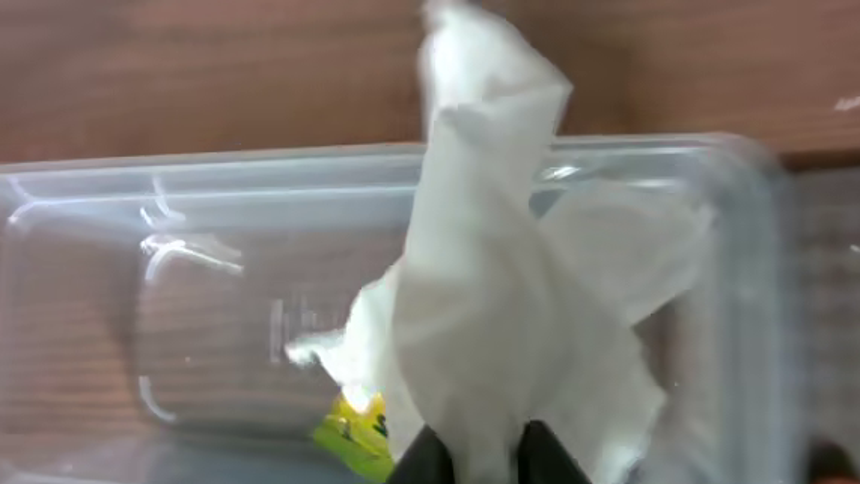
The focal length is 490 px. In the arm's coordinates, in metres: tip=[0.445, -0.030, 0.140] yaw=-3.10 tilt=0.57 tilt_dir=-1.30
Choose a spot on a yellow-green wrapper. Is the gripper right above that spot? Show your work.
Yellow-green wrapper: at (354, 430)
Spot straight below the gripper: (480, 445)
Offset right in the picture ~ -0.064 m
Offset up in the picture ~ -0.019 m, after correcting for the viewing angle (in raw pixels, the point is above the landing spot)
Picture right, in the arm's axes = (cos(yaw), sin(yaw)) = (cos(-3.10), sin(-3.10)) = (-0.999, -0.042)
Picture up, in the arm's axes = (-sin(yaw), cos(yaw)) = (0.042, -0.999)
Move = offset right * picture right + offset up * picture up = -0.064 * (-0.999, -0.042) + (-0.019) * (0.042, -0.999) = (0.063, 0.022) m
New position = tip + move = (0.445, -0.030) + (0.063, 0.022) = (0.508, -0.008) m
Length of the move = sqrt(0.063**2 + 0.022**2) = 0.067 m
Lined up (within 0.02 m)? 0.067 >= 0.02, so no
